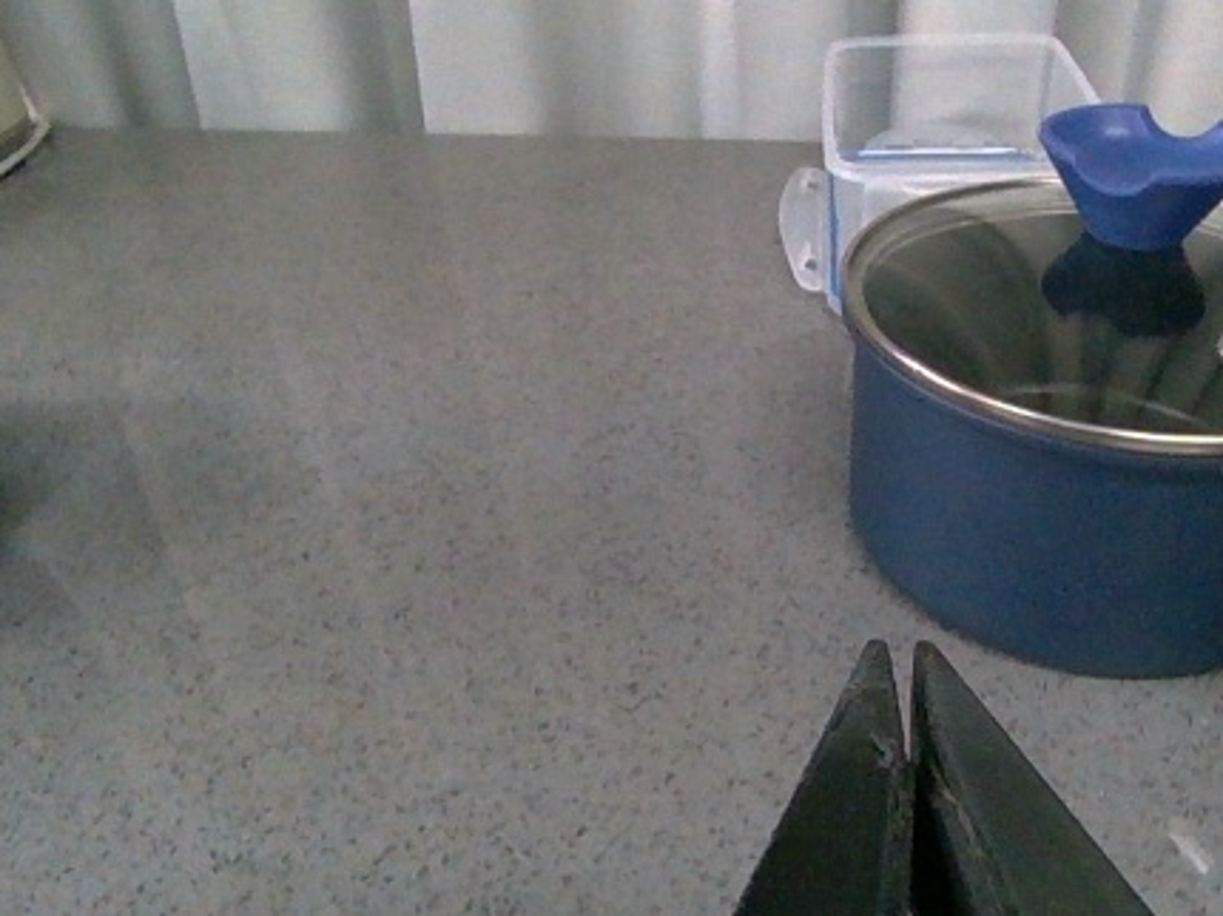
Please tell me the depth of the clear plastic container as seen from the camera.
0.698 m
